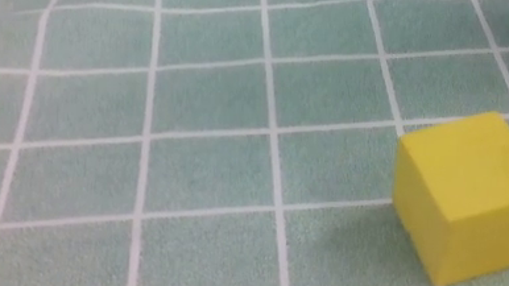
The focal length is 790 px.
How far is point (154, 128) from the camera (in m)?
0.302
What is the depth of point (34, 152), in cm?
29.3
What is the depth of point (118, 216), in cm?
27.0
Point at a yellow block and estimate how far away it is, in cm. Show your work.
Pixel: (464, 197)
Edge pixels: (451, 122), (493, 273)
Size in the image = sqrt((493 - 451)^2 + (273 - 122)^2) = 157 px
Real size ≈ 4.9 cm
Depth = focal length * real size / size in the image = 790 * 4.9 / 157 = 24.7 cm
